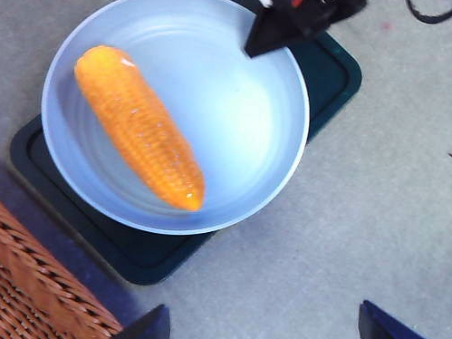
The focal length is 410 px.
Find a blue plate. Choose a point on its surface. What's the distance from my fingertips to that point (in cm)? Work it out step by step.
Where the fingertips would meet: at (269, 314), depth ≈ 12.3 cm
Blue plate: at (242, 116), depth ≈ 35.9 cm
Ahead = object depth - fingertip depth = 35.9 - 12.3 = 23.6 cm
Right of the fingertips ≈ -2.2 cm
Down from the fingertips ≈ -11.6 cm
Distance = √(ahead² + right² + down²) = √(23.6² + (-2.2)² + (-11.6)²) = 26.4 cm
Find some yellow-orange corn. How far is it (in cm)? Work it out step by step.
Location: (139, 127)
Edges: (89, 49), (193, 210)
Apparent span = √((193 - 89)² + (210 - 49)²) = 192 px
Real span ≈ 14.0 cm
Depth = focal length · real span / apparent span = 410 · 14.0 / 192 = 29.9 cm
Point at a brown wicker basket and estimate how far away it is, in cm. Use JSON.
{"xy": [14, 314], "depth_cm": 29.9}
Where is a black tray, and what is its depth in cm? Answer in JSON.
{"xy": [331, 79], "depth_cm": 37.5}
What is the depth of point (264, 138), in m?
0.355
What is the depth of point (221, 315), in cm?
32.4
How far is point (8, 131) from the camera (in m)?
0.337
